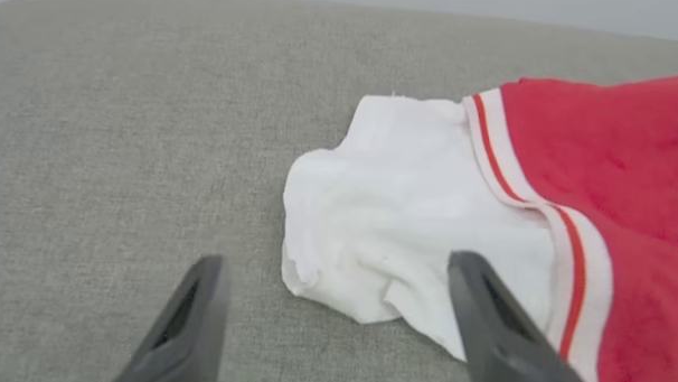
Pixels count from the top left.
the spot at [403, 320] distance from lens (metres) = 0.20
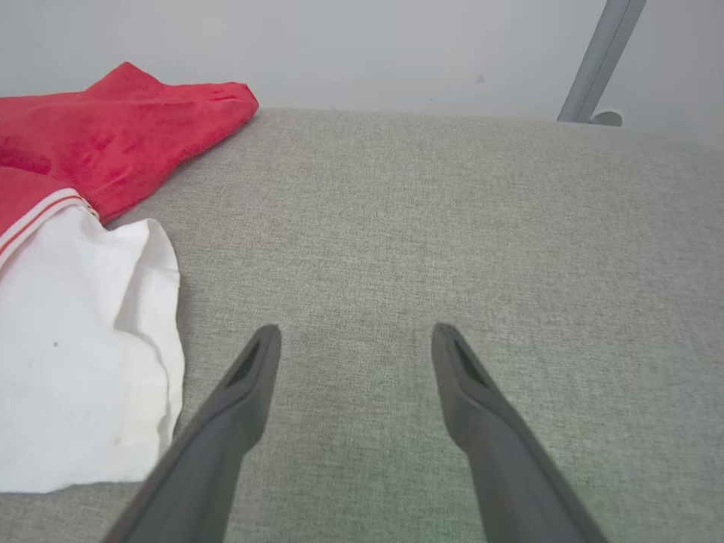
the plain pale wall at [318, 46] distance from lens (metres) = 0.40
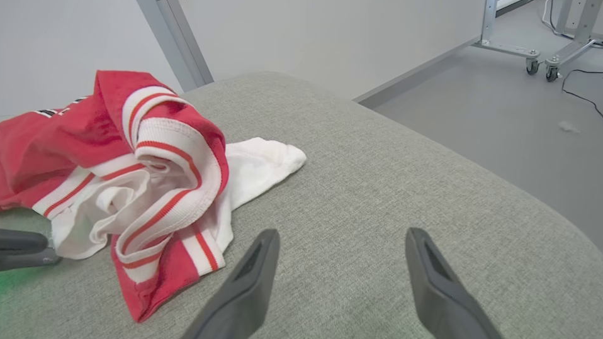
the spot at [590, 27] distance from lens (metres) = 0.99
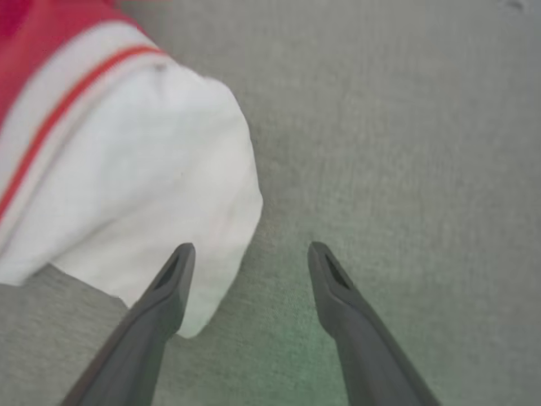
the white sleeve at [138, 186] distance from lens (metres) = 0.10
